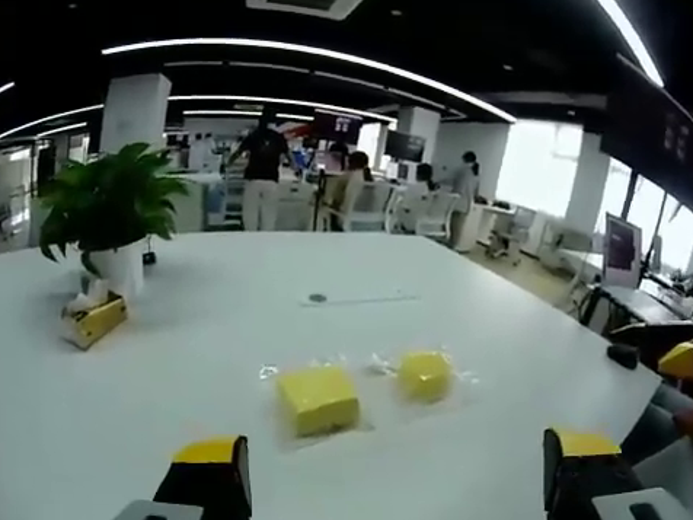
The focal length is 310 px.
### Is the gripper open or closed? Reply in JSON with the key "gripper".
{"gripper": "open"}

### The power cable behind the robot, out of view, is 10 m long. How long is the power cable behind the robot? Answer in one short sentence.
The power cable is 10 m long.

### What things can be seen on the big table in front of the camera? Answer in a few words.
Potted plant, tissue box, wrapped yellow blocks

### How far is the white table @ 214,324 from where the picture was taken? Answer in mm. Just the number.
533

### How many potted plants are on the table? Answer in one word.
One

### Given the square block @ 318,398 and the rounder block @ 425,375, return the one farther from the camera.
rounder block

